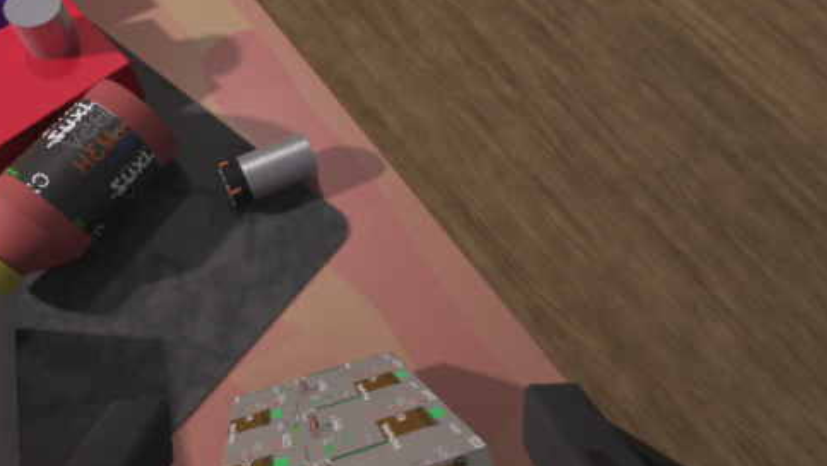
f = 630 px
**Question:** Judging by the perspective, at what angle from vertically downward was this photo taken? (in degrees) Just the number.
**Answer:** 23

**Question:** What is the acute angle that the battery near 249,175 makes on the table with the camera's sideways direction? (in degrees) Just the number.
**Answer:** 28

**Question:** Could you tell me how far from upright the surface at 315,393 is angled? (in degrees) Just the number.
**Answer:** 23

